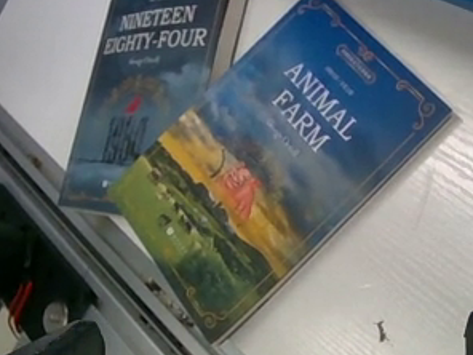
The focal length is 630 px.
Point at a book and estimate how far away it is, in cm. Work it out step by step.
Position in the image: (312, 120)
Edge pixels: (161, 269), (384, 49)
Size in the image = √((384 - 161)² + (269 - 49)²) = 313 px
Physical size ≈ 20.3 cm
Distance = focal length · physical size / size in the image = 630 · 20.3 / 313 = 40.9 cm
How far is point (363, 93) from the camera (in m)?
0.387
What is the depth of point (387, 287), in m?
0.364
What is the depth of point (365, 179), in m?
0.377
